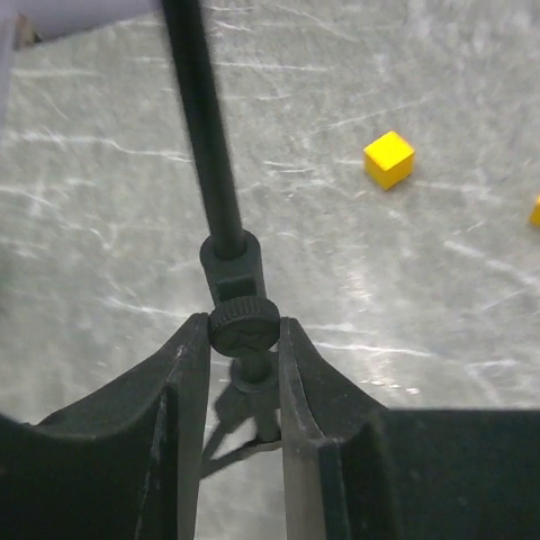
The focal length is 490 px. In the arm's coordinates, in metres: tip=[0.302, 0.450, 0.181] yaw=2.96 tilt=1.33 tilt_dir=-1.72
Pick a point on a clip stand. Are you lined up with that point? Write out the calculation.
Clip stand: at (245, 315)
Where the gripper would land if lowered straight down: (244, 329)
Gap right in the picture ≈ 0.002 m
Gap up in the picture ≈ 0.000 m
Picture right, in the arm's axes = (cos(yaw), sin(yaw)) = (cos(2.96), sin(2.96)) = (-0.984, 0.181)
Picture up, in the arm's axes = (-sin(yaw), cos(yaw)) = (-0.181, -0.984)
Move = gap right * picture right + gap up * picture up = 0.002 * (-0.984, 0.181) + 0.000 * (-0.181, -0.984) = (-0.002, 0.000) m
Target = tip + move = (0.302, 0.450) + (-0.002, 0.000) = (0.300, 0.450) m
Length of the move = sqrt((-0.002)^2 + 0.000^2) = 0.002 m
Lined up (within 0.02 m)? 0.002 < 0.02, so yes
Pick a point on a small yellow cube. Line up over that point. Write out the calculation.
Small yellow cube: at (388, 163)
Where the gripper would land if lowered straight down: (244, 329)
Gap right in the picture ≈ 0.072 m
Gap up in the picture ≈ 0.162 m
Picture right, in the arm's axes = (cos(yaw), sin(yaw)) = (cos(2.96), sin(2.96)) = (-0.984, 0.181)
Picture up, in the arm's axes = (-sin(yaw), cos(yaw)) = (-0.181, -0.984)
Move = gap right * picture right + gap up * picture up = 0.072 * (-0.984, 0.181) + 0.162 * (-0.181, -0.984) = (-0.100, -0.146) m
Target = tip + move = (0.302, 0.450) + (-0.100, -0.146) = (0.202, 0.304) m
Length of the move = sqrt((-0.100)^2 + (-0.146)^2) = 0.177 m
Lined up to begin with (within 0.02 m)? 0.177 >= 0.02, so no
